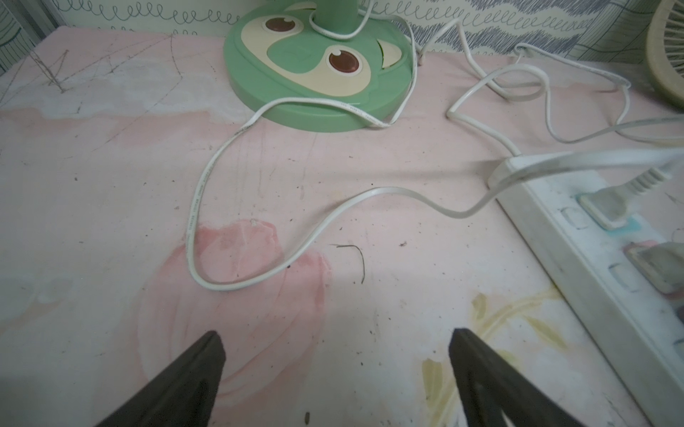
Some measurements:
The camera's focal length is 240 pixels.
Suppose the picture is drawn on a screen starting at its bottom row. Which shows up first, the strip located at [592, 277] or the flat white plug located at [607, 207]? the strip
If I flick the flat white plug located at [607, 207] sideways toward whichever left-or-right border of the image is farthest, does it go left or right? left
